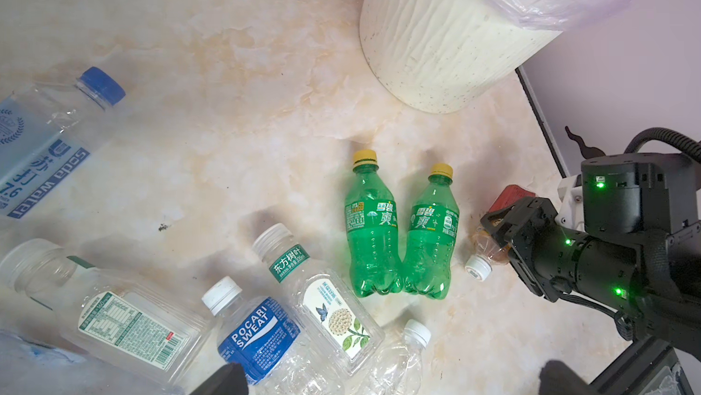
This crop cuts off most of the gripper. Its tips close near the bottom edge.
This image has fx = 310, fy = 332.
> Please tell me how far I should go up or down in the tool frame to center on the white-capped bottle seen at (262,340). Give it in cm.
Move 14.2 cm down.
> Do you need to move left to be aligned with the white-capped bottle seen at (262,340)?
Yes.
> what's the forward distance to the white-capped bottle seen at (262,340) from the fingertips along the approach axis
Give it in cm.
The white-capped bottle seen at (262,340): 14.0 cm.
